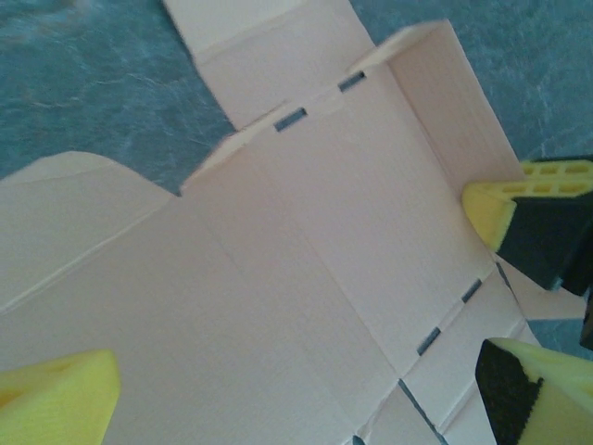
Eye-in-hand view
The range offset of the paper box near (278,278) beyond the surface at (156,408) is 1.0 inches.
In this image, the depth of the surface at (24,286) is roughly 5.2 inches.
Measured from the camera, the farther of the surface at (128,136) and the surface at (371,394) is the surface at (371,394).
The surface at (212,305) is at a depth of 6.3 inches.
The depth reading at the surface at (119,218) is 5.8 inches.
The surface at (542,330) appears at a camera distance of 9.8 inches.
